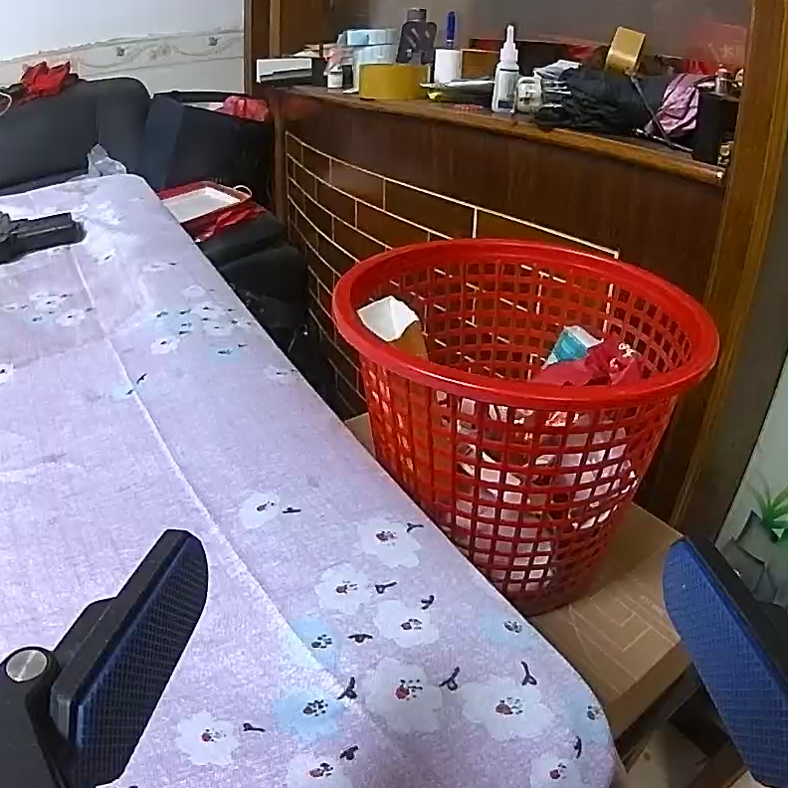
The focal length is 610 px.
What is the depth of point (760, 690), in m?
0.067
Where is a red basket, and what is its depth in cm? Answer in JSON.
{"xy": [524, 408], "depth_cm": 24.3}
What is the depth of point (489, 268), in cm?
41.9
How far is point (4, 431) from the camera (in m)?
0.261
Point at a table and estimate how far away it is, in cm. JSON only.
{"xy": [70, 478], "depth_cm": 23.7}
